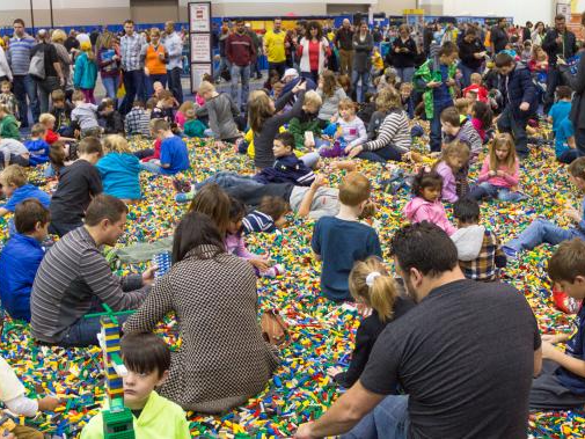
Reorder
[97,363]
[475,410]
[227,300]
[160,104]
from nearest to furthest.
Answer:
[475,410] → [227,300] → [97,363] → [160,104]

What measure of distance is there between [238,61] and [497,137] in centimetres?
1021

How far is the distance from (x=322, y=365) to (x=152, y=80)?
42.5ft

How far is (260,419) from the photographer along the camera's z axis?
481cm

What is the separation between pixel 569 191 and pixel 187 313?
636cm

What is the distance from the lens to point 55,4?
3096 cm

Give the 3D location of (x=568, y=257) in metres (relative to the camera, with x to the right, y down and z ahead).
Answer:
(1.52, 0.21, 4.45)

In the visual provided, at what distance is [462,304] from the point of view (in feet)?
10.3

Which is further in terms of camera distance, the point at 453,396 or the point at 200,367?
the point at 200,367

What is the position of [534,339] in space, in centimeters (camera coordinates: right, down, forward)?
(102, 51, 341)

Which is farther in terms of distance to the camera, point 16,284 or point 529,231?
point 529,231

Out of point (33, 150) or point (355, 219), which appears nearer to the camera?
point (355, 219)

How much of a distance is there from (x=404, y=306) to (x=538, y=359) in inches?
37.4

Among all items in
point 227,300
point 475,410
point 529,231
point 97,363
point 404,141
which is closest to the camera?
point 475,410

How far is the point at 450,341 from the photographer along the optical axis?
10.1 ft

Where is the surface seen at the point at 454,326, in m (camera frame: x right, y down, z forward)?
(0.62, 0.41, 3.10)

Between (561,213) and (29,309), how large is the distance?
549 centimetres

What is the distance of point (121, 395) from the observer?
314 cm

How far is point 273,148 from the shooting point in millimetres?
9788

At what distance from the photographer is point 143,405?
382 centimetres

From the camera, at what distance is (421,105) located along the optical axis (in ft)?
48.5

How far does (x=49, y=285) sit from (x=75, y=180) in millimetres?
2589

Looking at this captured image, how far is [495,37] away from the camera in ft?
63.7
